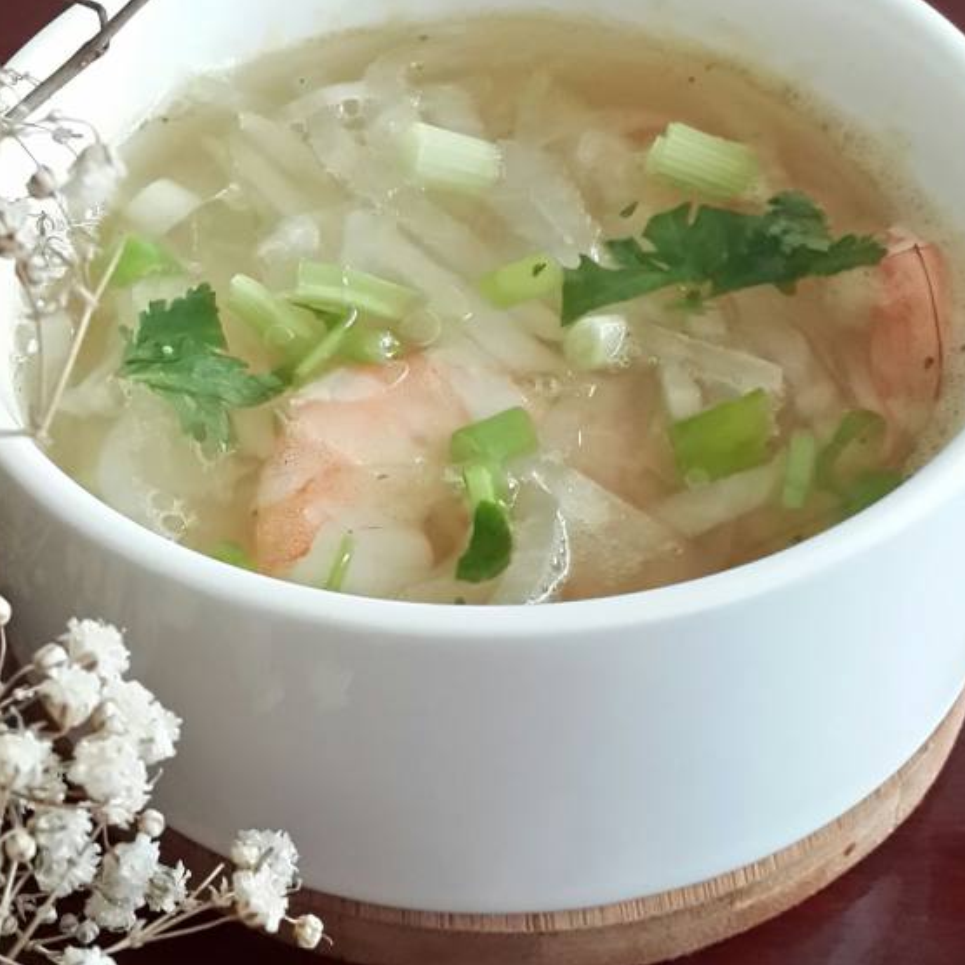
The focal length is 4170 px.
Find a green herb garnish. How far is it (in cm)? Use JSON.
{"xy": [717, 254], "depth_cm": 45.7}
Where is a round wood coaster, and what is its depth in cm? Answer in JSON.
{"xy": [644, 911], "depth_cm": 42.3}
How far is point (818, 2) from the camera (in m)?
0.462
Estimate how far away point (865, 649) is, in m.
0.407
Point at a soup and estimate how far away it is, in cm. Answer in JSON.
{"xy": [503, 319], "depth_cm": 45.6}
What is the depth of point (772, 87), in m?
0.474
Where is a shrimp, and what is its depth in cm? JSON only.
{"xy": [367, 452], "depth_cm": 43.6}
